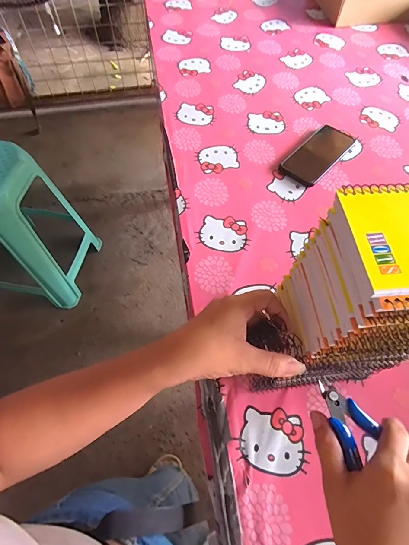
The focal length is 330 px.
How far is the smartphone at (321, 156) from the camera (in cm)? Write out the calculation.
Opposite edges: (339, 130), (291, 179)
Real size across the line of sight ≈ 13.7 cm
Apparent size = √((339 − 291)² + (179 − 130)²) = 69 px
Depth = focal length × real size / apparent size = 330 × 13.7 / 69 = 65.5 cm
